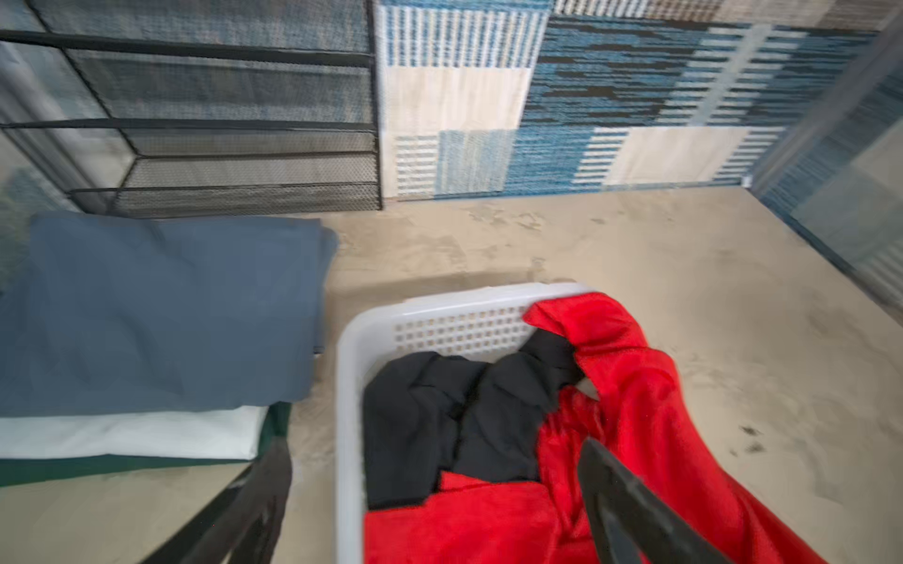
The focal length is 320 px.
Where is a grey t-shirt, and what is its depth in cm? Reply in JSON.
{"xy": [161, 313], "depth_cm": 30.9}
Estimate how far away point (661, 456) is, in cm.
24.4
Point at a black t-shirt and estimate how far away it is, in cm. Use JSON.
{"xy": [454, 415], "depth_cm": 28.2}
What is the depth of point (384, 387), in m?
0.268
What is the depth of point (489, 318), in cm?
31.8
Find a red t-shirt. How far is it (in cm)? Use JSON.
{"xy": [635, 390], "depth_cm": 26.6}
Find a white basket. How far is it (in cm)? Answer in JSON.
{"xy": [349, 390], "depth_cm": 24.6}
